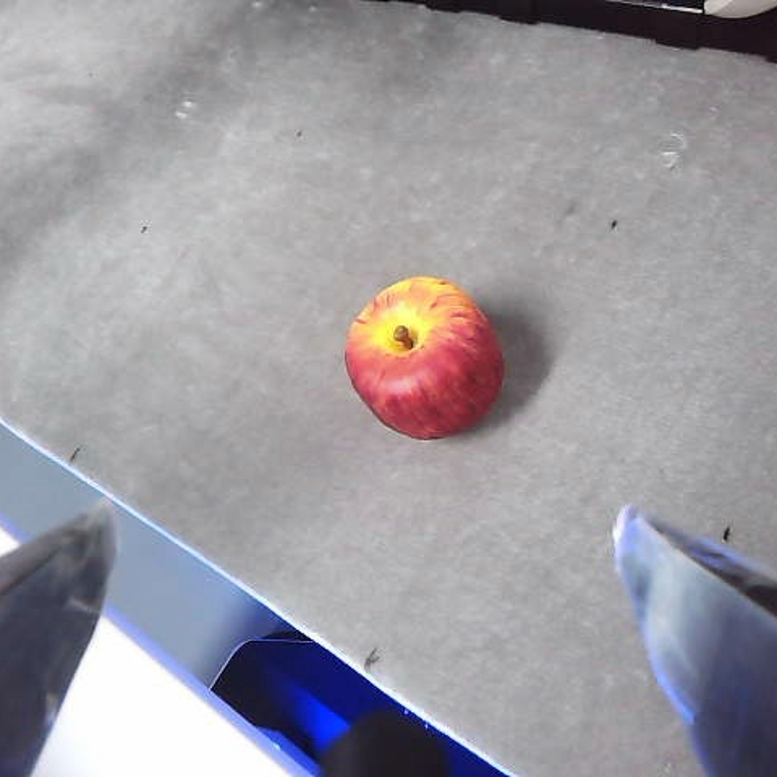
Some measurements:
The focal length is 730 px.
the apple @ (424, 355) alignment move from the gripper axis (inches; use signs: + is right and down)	[0.9, 1.1]
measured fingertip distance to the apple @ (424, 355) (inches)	7.3
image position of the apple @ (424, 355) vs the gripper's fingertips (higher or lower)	higher
